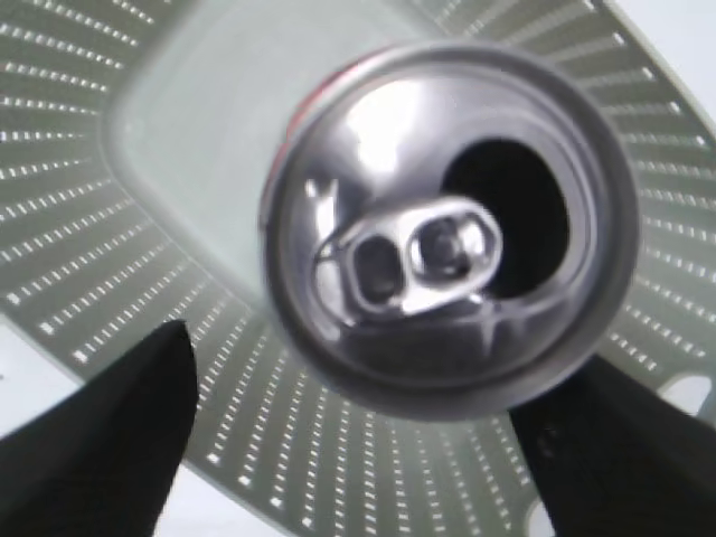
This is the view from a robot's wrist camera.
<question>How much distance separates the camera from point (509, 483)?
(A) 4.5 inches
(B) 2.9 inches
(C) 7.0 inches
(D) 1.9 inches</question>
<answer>C</answer>
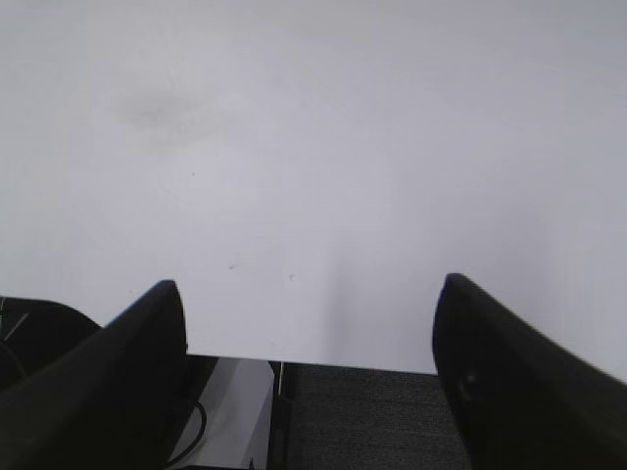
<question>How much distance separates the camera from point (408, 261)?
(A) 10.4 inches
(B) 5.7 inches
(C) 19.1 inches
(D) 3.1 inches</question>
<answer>A</answer>
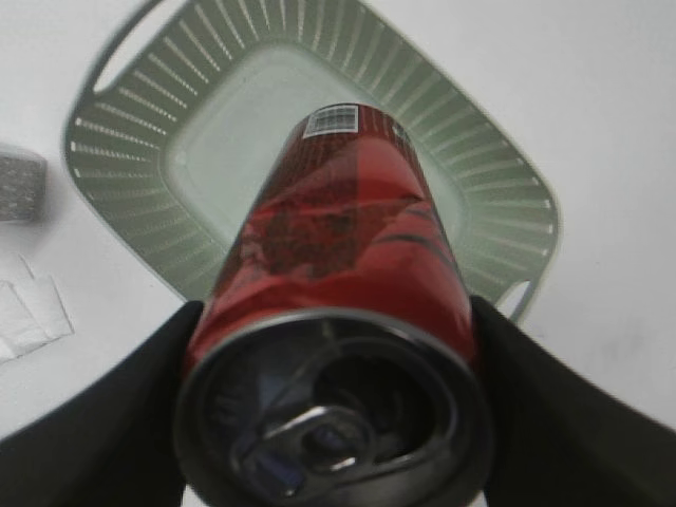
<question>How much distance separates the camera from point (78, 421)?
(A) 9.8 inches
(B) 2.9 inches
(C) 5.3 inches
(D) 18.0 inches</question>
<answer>B</answer>
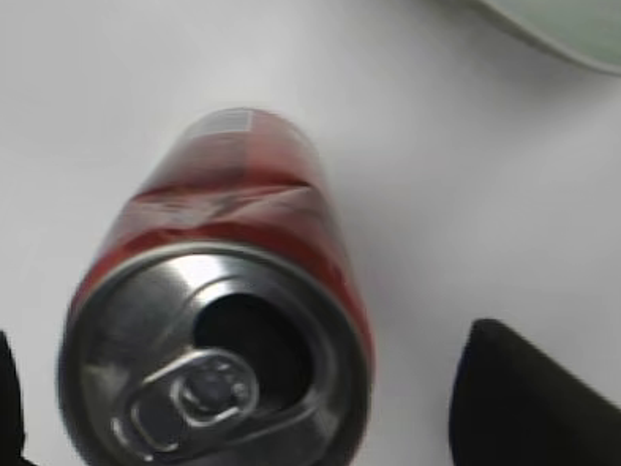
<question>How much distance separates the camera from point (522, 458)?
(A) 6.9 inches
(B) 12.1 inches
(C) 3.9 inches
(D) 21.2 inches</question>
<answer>C</answer>
